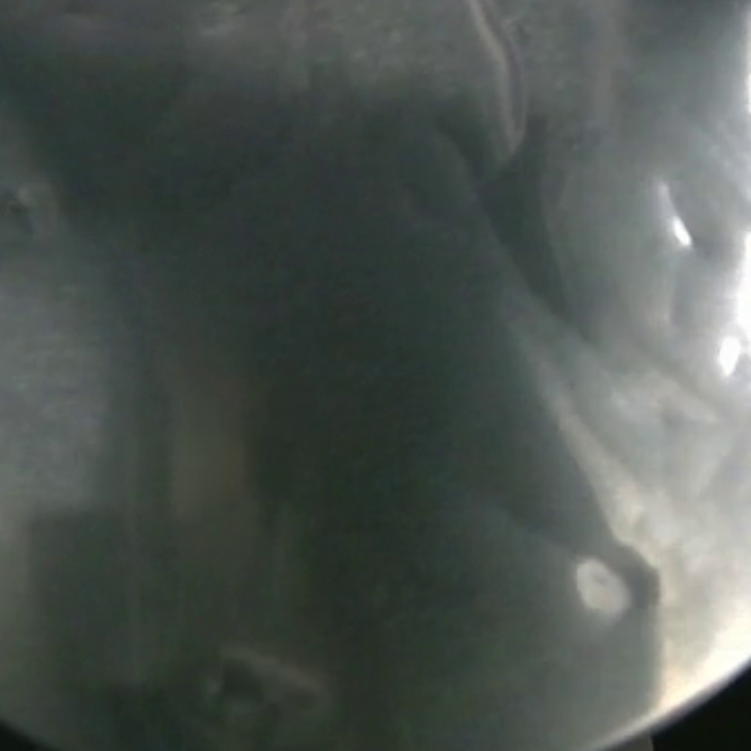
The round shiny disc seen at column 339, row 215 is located 9.4 centimeters from the end effector's fingertips.
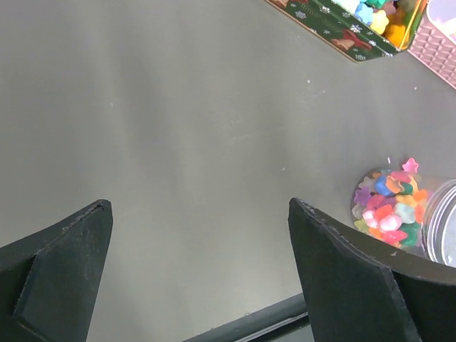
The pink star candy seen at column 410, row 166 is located 35.4 centimeters from the end effector's fingertips.
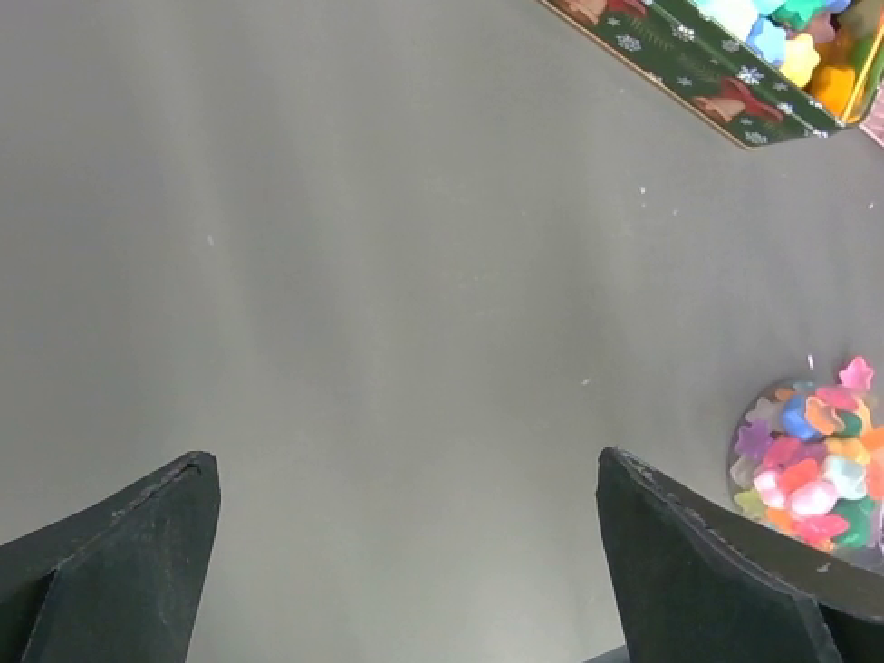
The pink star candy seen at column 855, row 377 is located 35.1 centimeters from the end effector's fingertips.
